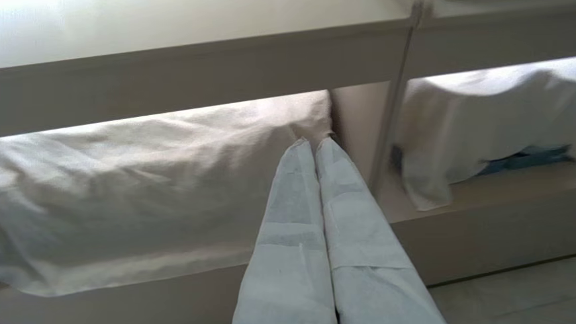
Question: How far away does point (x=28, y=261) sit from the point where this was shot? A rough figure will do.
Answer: 83 centimetres

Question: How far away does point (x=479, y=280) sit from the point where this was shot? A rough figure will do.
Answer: 131 centimetres

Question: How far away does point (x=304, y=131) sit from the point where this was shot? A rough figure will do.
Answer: 86 centimetres

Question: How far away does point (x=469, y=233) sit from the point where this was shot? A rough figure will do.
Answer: 108 centimetres

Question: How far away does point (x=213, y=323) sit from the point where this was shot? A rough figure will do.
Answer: 111 centimetres

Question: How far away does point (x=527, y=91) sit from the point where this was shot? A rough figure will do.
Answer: 91 centimetres

